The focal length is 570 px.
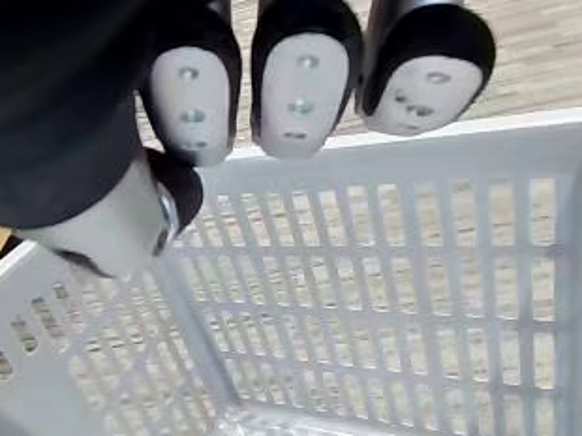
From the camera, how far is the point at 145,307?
12.95 inches

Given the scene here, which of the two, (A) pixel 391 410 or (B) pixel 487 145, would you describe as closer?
(B) pixel 487 145

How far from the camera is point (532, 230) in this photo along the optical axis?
260 mm

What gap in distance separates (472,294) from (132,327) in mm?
178

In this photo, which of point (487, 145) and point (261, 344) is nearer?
point (487, 145)

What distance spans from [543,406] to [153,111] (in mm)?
289

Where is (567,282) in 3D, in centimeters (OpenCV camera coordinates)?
(11.5, 2.6, 26.9)

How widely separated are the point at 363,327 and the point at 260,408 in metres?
0.115

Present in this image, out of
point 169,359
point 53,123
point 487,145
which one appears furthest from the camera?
point 169,359

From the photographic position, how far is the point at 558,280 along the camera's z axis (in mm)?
271

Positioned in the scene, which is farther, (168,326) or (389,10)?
(168,326)

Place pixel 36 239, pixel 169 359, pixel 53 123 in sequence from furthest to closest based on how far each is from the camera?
pixel 169 359
pixel 36 239
pixel 53 123

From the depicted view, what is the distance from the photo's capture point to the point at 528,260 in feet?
0.878

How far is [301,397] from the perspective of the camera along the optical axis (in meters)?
0.377

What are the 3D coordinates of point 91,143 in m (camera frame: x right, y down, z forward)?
(-0.025, -0.009, 0.068)

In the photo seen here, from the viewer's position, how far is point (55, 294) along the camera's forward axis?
26.7 centimetres

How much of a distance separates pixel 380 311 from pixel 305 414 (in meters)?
0.111

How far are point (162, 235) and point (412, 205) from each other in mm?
187

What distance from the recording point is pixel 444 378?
32.7 cm

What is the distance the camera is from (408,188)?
269mm

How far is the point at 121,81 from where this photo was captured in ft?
0.216

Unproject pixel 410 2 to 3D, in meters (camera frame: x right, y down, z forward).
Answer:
(0.020, -0.037, 0.099)

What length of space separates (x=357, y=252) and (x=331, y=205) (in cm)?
2.9
